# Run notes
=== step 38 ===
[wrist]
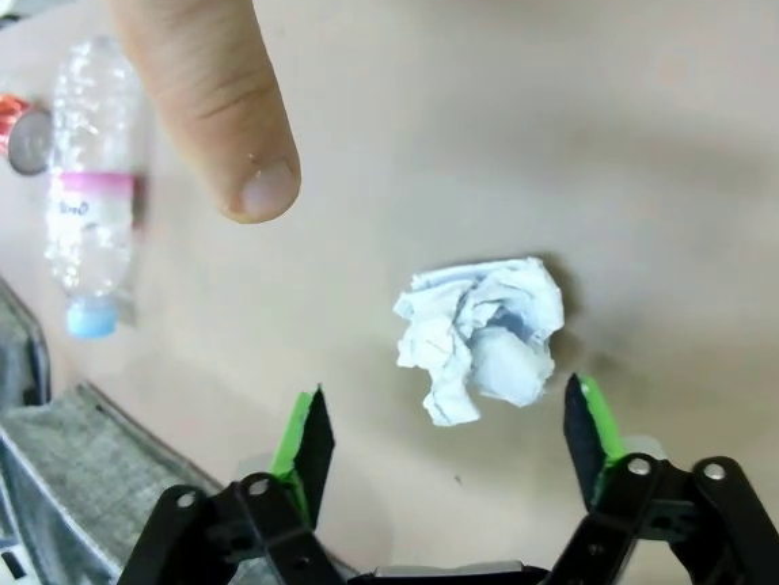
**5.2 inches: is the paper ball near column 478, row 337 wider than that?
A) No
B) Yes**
A) No

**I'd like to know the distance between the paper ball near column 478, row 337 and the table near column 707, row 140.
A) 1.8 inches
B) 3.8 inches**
B) 3.8 inches

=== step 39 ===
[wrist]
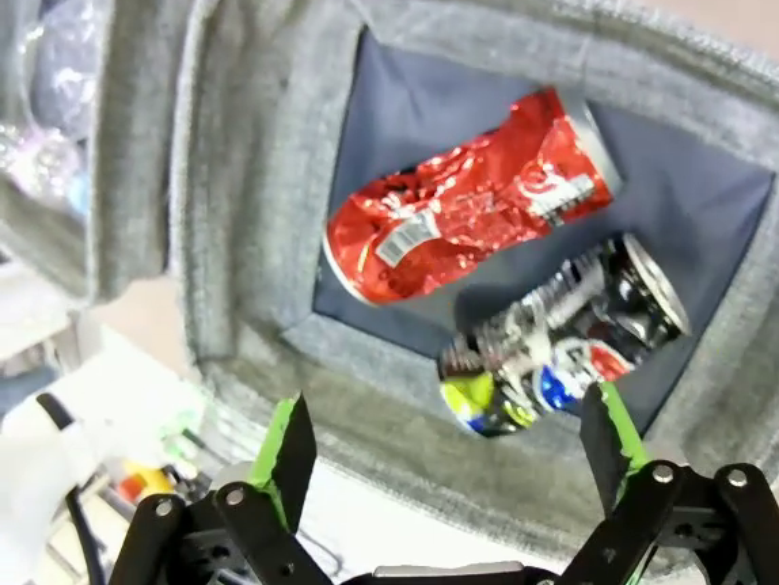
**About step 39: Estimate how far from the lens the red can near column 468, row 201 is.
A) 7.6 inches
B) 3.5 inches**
A) 7.6 inches

